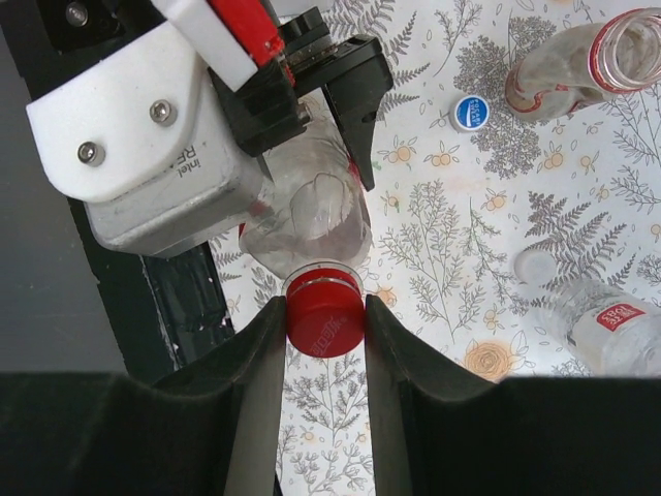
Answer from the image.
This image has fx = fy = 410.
- Could the gripper sweep through the whole right half of the photo and hit the bottle at (589, 64)?
= yes
- Suppose the red cap at (324, 300) and the bottle at (589, 64) traded spots. Would the red cap at (324, 300) then be nearer the camera than the bottle at (589, 64)?
= no
- From the camera's view, would pushing the bottle at (589, 64) on its left side make it slide toward the red cap at (324, 300)?
= no
- Of the red cap at (324, 300) and the bottle at (589, 64), is the bottle at (589, 64) the one that isn't nearer the camera?
= yes
